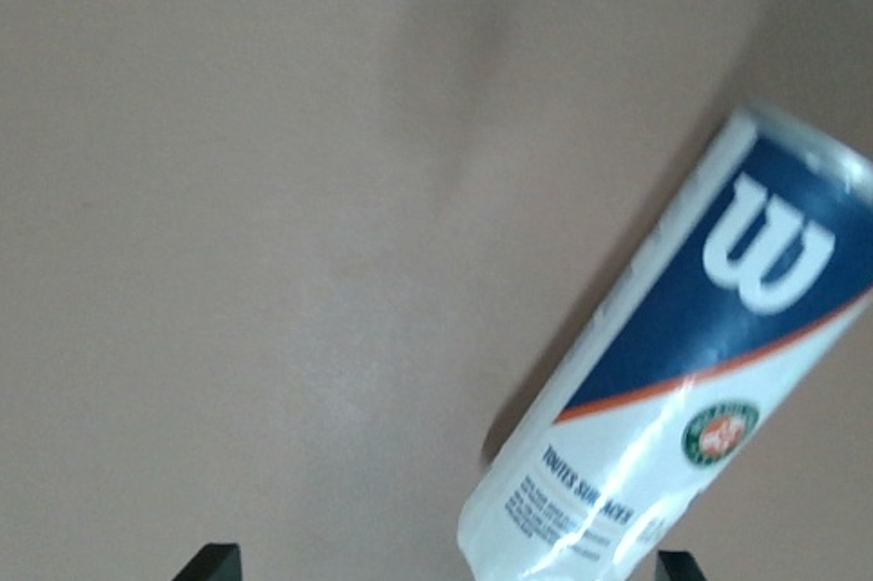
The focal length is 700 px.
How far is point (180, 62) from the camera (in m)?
0.265
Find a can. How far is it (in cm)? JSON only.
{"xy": [783, 228], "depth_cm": 21.1}
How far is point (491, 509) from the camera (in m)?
0.283
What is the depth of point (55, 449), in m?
0.344
